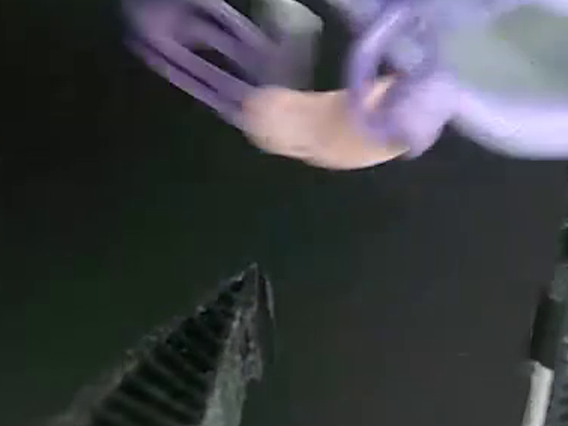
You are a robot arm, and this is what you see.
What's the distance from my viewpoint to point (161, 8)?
302 mm.
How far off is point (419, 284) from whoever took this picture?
445 mm.
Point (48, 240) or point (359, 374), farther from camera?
Point (359, 374).
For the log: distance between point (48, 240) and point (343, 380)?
209 mm.
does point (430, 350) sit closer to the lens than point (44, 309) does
Nope.
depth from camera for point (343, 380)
429 mm.
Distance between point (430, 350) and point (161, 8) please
294 mm.
